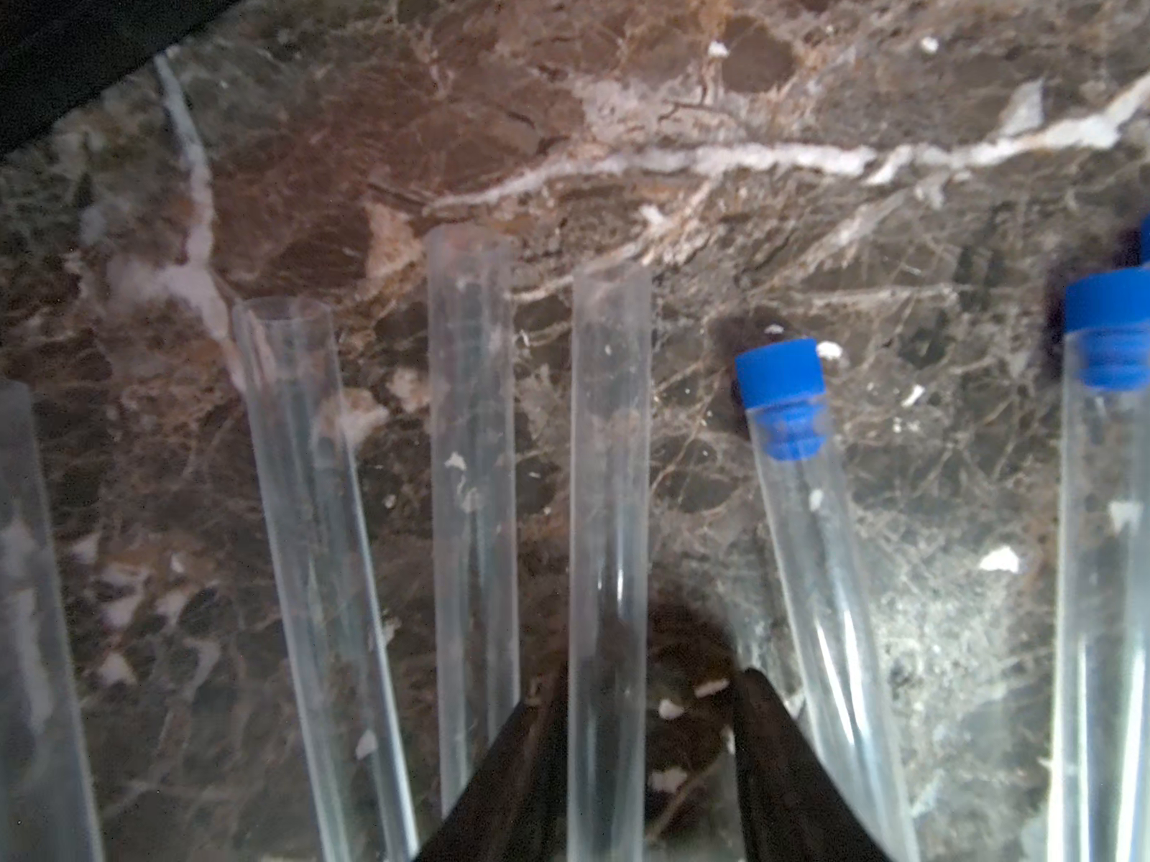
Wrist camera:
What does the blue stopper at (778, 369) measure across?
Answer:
About 0.5 in.
